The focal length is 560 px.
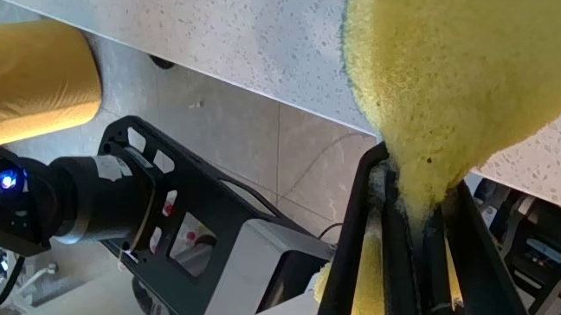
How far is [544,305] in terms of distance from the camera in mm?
889

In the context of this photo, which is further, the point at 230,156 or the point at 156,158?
the point at 230,156

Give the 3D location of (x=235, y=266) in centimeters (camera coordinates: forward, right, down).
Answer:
(53.8, -4.2, 10.4)

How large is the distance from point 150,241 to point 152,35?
220mm

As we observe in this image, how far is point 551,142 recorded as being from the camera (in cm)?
29.6

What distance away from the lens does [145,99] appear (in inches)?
86.70

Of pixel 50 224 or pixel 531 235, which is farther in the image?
pixel 531 235

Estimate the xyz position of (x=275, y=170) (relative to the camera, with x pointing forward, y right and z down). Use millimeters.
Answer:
(1804, -11, 46)

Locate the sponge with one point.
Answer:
(473, 19)

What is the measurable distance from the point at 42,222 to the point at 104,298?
1810 mm

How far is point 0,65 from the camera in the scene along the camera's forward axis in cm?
211.8

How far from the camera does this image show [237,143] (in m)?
1.898

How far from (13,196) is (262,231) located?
21.5 centimetres

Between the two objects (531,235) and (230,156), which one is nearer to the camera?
(531,235)

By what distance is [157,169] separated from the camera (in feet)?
2.010

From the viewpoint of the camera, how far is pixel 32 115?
2.229m

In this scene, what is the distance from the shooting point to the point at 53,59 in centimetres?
224.5

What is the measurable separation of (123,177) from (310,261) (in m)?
0.215
